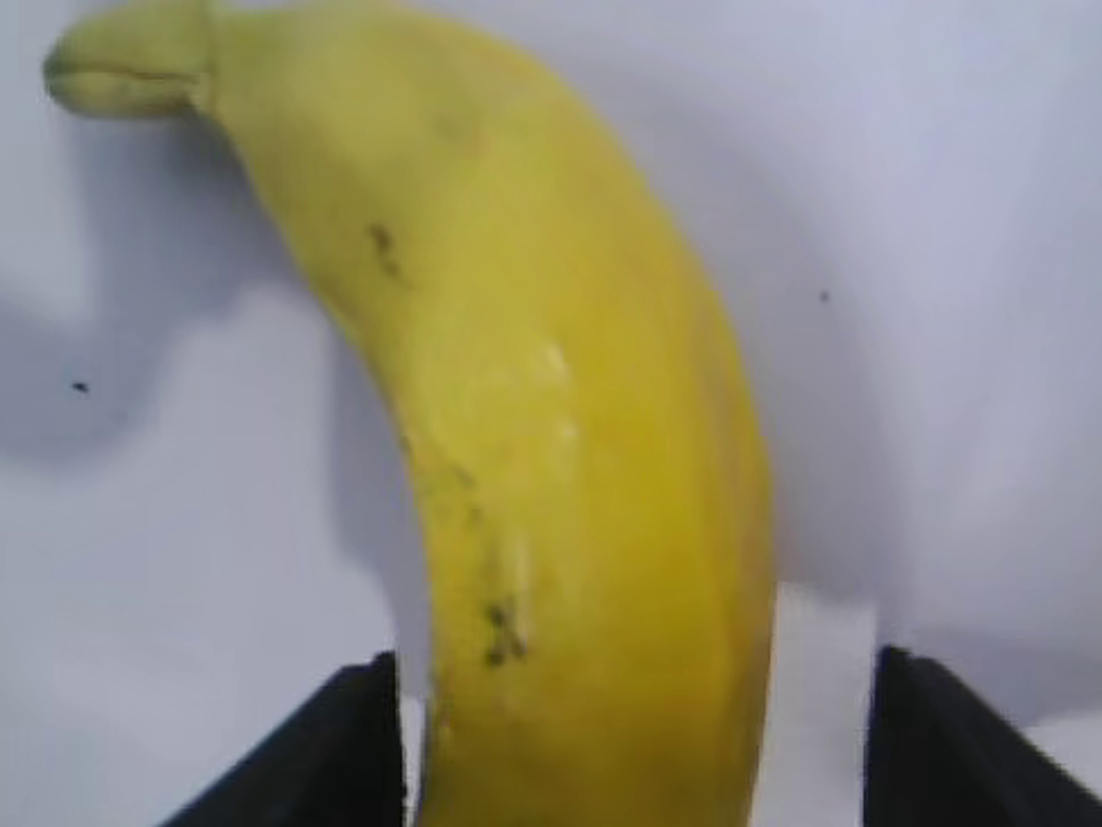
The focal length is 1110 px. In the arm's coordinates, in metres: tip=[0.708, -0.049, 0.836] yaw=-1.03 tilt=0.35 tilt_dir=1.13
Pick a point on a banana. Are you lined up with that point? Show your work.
Banana: at (532, 316)
Going straight down, the gripper lands at: (631, 736)
Offset right in the picture ≈ -0.004 m
Offset up in the picture ≈ 0.044 m
Picture right, in the arm's axes = (cos(yaw), sin(yaw)) = (cos(-1.03), sin(-1.03)) = (0.515, -0.857)
Picture up, in the arm's axes = (-sin(yaw), cos(yaw)) = (0.857, 0.515)
Move = offset right × picture right + offset up × picture up = -0.004 × (0.515, -0.857) + 0.044 × (0.857, 0.515) = (0.036, 0.026) m
Target = tip + move = (0.708, -0.049) + (0.036, 0.026) = (0.744, -0.023) m
Length of the move = √(0.036² + 0.026²) = 0.044 m
Lined up (within 0.02 m)? 0.044 ≥ 0.02, so no
